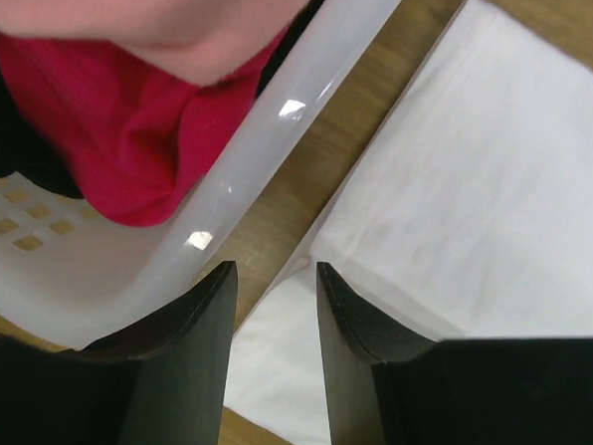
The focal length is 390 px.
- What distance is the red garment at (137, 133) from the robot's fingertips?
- 6.9 centimeters
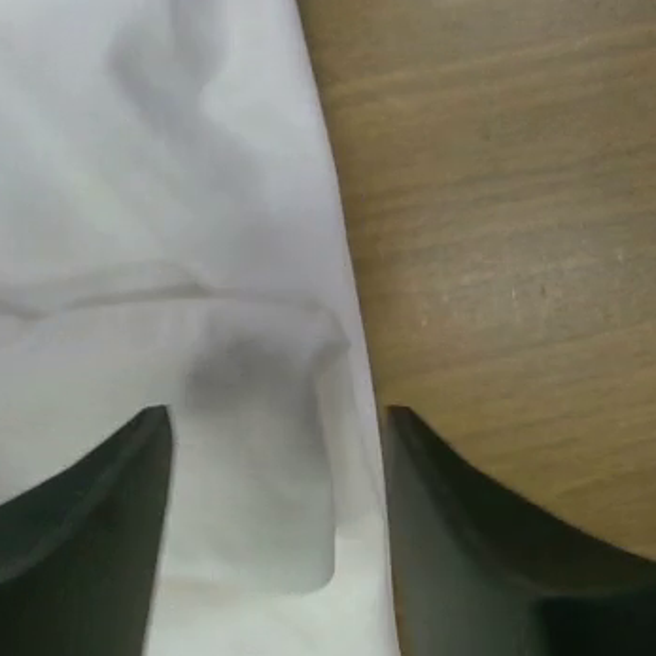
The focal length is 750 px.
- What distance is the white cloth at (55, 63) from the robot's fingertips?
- 9.1 centimeters
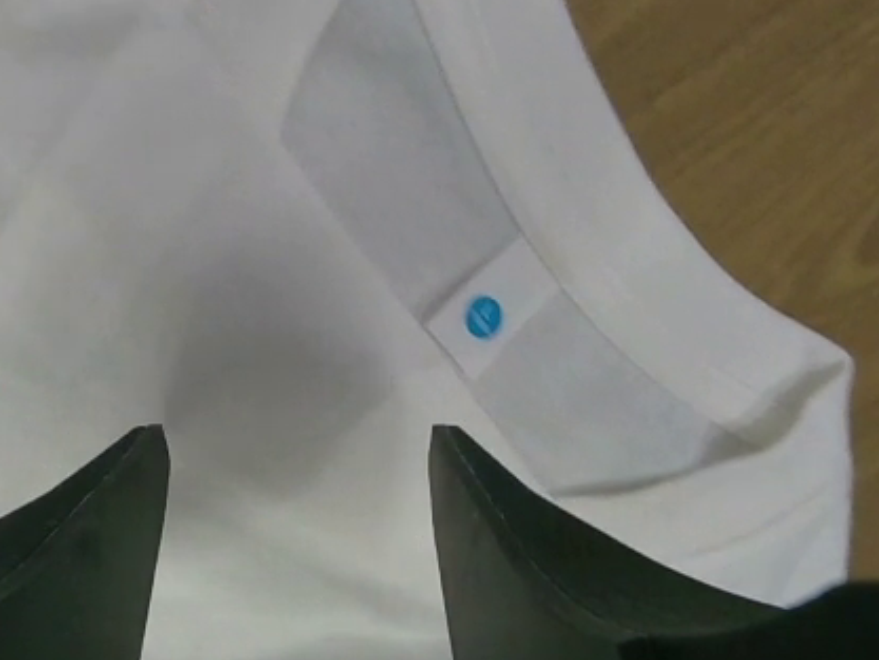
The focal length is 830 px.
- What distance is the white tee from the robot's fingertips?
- 6.9 centimeters
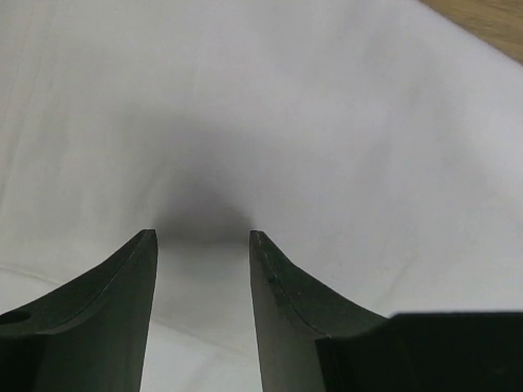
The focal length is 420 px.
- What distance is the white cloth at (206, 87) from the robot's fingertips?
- 5.4 centimeters
